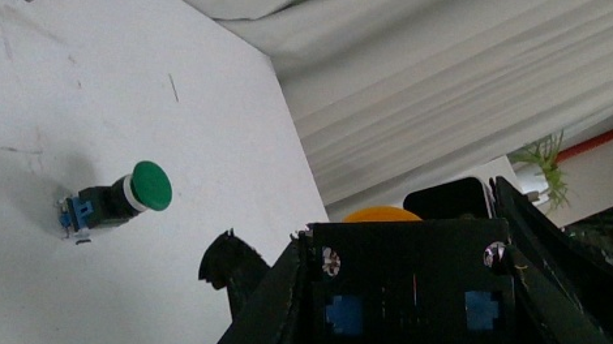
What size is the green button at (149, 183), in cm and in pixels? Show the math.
Real span ≈ 3.6 cm
Edges: (139, 163), (162, 209)
Span in pixels = √((162 - 139)² + (209 - 163)²) = 51 px
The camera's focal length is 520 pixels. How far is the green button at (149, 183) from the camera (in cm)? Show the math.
Depth = focal length · real span / span in pixels = 520 · 3.6 / 51 = 36.7 cm
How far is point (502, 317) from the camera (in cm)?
8.1
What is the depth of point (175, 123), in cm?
57.6
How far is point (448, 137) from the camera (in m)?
1.62
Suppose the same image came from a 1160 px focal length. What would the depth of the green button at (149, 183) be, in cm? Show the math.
Depth = focal length · real span / span in pixels = 1160 · 3.6 / 51 = 81.9 cm
